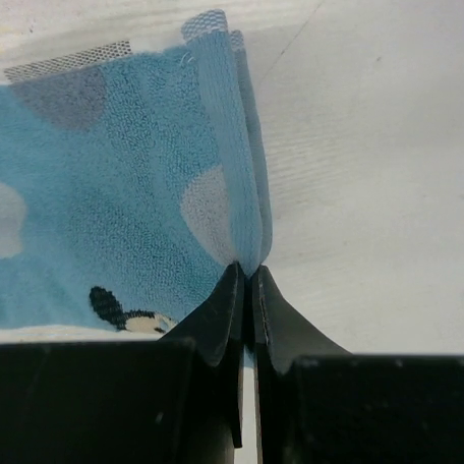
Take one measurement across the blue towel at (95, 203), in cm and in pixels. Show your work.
True size ≈ 14.3 cm
Opposite edges: (95, 49), (95, 327)
Apparent size = 327 - 49 = 278 px
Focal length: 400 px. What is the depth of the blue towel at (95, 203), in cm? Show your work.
Distance from the camera = focal length * true size / apparent size = 400 * 14.3 / 278 = 20.6 cm
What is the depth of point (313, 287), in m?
0.245
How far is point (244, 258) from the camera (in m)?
0.143
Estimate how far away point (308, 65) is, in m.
0.191
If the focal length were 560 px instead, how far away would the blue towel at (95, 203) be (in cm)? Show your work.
Distance from the camera = focal length * true size / apparent size = 560 * 14.3 / 278 = 28.8 cm
